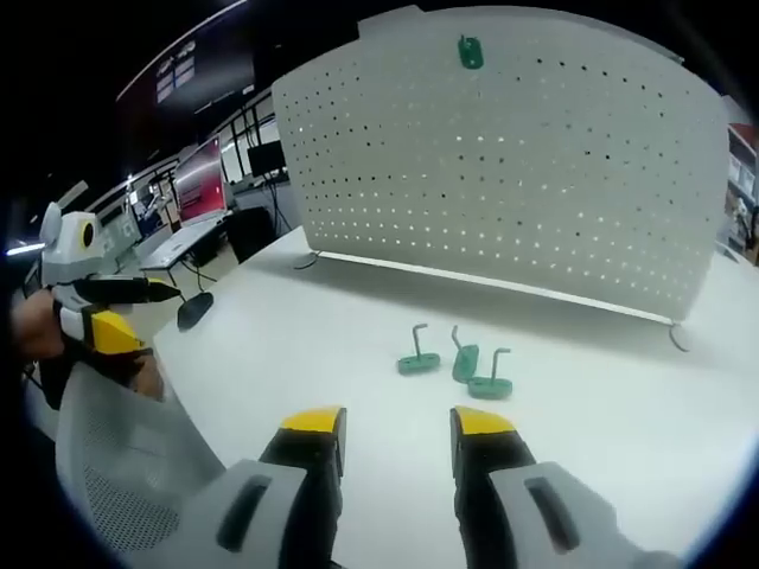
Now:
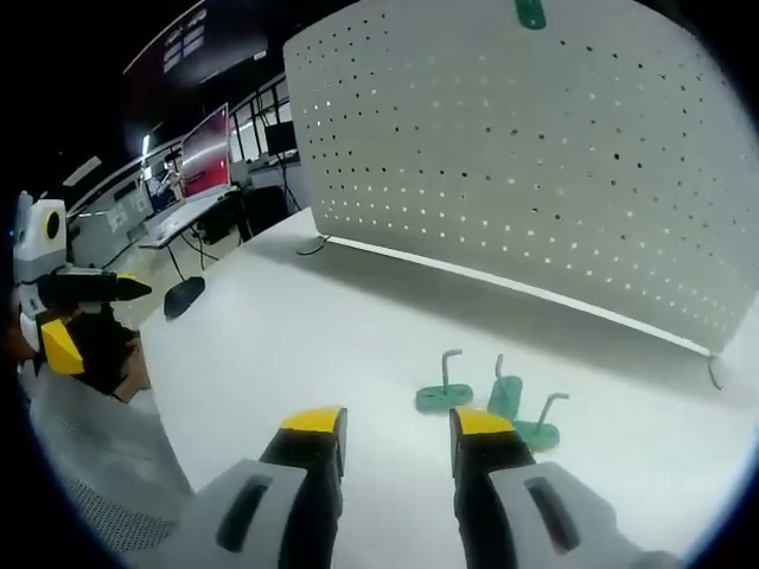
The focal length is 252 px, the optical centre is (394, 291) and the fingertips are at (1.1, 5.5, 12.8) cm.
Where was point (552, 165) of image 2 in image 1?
[511, 181]
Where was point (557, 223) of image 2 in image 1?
[519, 227]
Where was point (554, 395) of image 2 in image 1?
[498, 349]
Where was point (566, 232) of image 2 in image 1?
[527, 235]
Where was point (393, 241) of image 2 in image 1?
[375, 252]
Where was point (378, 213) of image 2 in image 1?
[361, 230]
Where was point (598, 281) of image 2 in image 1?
[559, 271]
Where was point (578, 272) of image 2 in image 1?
[541, 265]
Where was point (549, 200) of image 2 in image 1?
[511, 210]
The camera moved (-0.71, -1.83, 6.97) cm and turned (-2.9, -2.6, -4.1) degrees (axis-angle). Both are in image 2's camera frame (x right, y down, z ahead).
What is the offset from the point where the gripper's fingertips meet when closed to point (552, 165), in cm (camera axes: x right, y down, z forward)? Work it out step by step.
In image 1: (511, 181)
Lens distortion: too large to triangulate
Depth by eye ≈ 17.8 cm
Right of the camera ≈ 14.6 cm
Down from the camera ≈ -11.7 cm
From the fingertips = (right, down, depth) − fingertips = (14.6, -11.7, 17.8) − (1.1, 5.5, 12.8) = (13.5, -17.2, 5.0) cm
Would the fingertips close on that exact spot? no
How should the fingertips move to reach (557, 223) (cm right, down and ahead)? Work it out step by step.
In image 1: (519, 227)
Lens distortion: too large to triangulate
Depth by eye ≈ 20.6 cm
Right of the camera ≈ 16.3 cm
Down from the camera ≈ -6.8 cm
From the fingertips = (right, down, depth) − fingertips = (16.3, -6.8, 20.6) − (1.1, 5.5, 12.8) = (15.2, -12.3, 7.8) cm
Would the fingertips close on that exact spot? no
